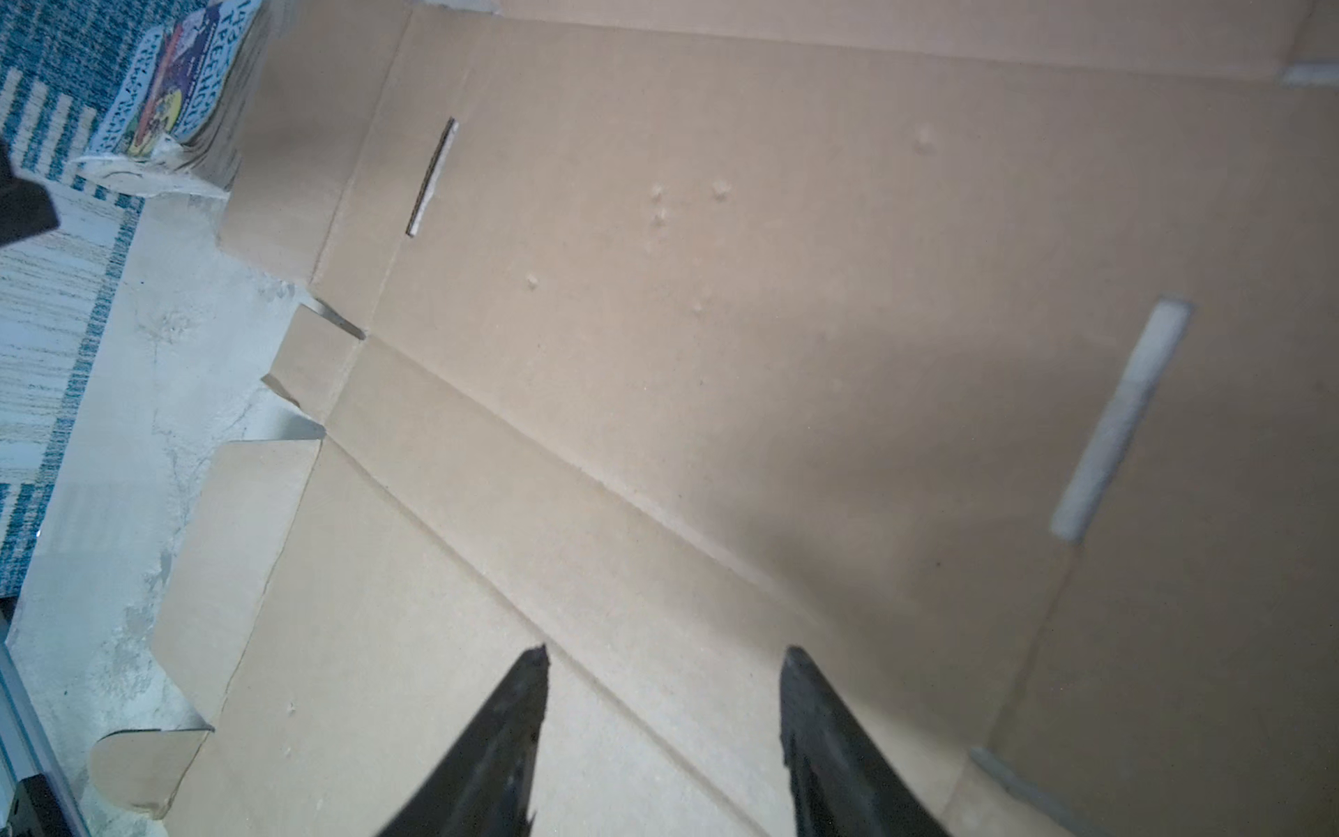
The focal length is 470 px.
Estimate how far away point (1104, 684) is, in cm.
10.6
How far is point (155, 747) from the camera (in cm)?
27.1
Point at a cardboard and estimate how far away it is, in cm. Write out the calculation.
Location: (258, 472)
Endpoints: (179, 687), (270, 441)
Apparent size = √((270 - 179)² + (687 - 441)²) = 262 px
Physical size ≈ 14.3 cm
Distance = focal length × physical size / apparent size = 470 × 14.3 / 262 = 25.7 cm
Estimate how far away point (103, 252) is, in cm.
43.9
